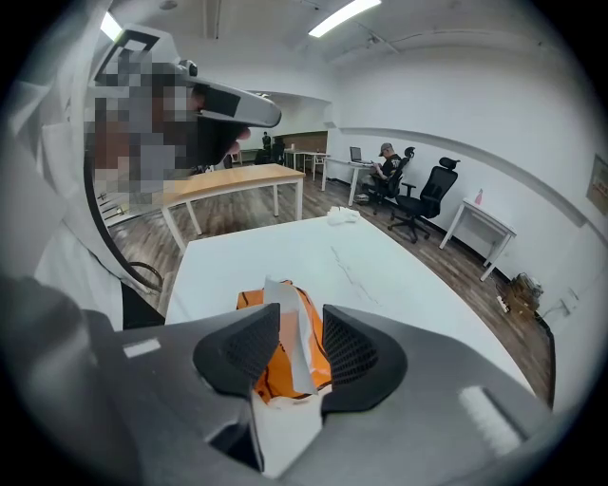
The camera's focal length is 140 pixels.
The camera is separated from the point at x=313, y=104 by 3202 mm.
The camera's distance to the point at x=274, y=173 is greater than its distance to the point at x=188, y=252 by 826 mm.
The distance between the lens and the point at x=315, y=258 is 333 mm.
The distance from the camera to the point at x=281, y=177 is 1085 mm.
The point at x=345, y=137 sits 2892 mm from the camera.
